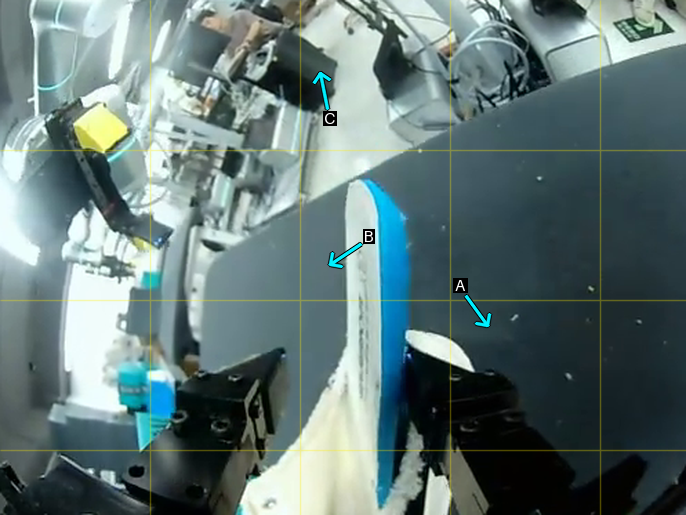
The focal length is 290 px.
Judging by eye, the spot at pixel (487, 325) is 14.3 cm from the camera.
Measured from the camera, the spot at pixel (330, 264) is 26.7 cm away.
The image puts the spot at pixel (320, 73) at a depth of 186.1 cm.
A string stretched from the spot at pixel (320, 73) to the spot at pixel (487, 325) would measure 223.2 cm.
